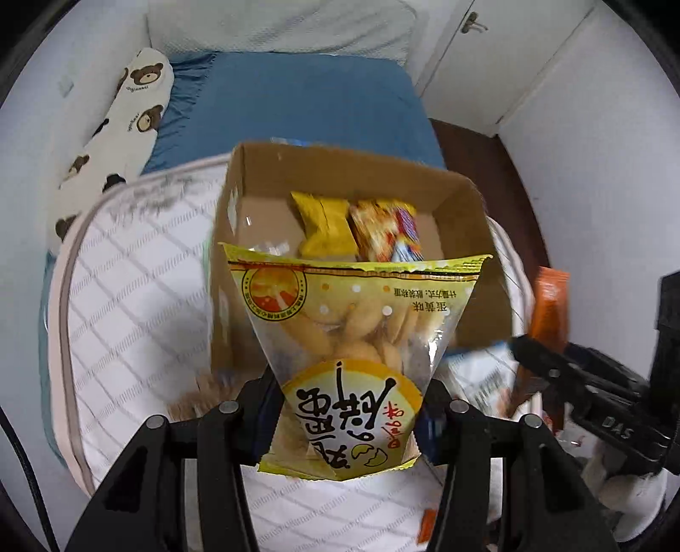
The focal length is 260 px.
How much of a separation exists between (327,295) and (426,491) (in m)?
0.413

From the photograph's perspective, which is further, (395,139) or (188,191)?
(395,139)

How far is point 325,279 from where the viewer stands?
8.1 centimetres

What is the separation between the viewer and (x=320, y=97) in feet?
2.892

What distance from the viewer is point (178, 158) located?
0.712m

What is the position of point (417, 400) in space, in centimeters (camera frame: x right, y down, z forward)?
(2.7, 4.1, 8.4)

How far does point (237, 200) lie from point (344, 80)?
107.3 cm

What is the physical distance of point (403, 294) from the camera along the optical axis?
82 millimetres

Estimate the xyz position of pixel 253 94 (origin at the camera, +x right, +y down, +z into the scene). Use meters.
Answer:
(-0.367, -0.803, 0.830)

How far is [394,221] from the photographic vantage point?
1.162 feet

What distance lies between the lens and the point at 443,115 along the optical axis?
1.569 metres

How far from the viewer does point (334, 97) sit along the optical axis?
35.22 inches

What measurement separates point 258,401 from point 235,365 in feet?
0.718

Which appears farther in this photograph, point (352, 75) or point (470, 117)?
point (470, 117)

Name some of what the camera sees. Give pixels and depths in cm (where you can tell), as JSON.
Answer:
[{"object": "blue bed sheet", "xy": [298, 102], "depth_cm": 85.5}, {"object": "red-and-yellow printed packet", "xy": [383, 232], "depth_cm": 34.1}, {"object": "plain yellow packet", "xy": [325, 229], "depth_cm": 32.0}, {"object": "open brown cardboard box", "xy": [472, 221], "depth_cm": 33.9}, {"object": "white bear-print pillow", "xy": [115, 132]}]

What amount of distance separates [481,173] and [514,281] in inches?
59.15

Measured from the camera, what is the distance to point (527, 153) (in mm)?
1434

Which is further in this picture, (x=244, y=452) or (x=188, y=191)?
(x=188, y=191)
